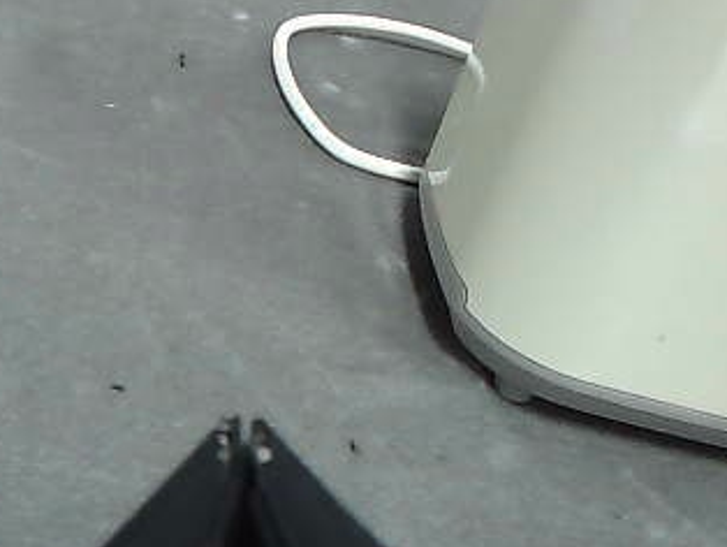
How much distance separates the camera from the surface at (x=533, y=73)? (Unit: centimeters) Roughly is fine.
33 centimeters from the camera.
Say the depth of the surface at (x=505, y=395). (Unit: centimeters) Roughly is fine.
Depth: 36 centimeters.
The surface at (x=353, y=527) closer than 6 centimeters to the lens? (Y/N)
N
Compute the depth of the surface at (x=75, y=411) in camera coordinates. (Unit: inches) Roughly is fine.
The camera is 12 inches from the surface at (x=75, y=411).
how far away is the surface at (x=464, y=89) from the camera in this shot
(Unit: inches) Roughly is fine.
16 inches.
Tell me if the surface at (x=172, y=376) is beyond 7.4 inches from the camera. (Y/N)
Y
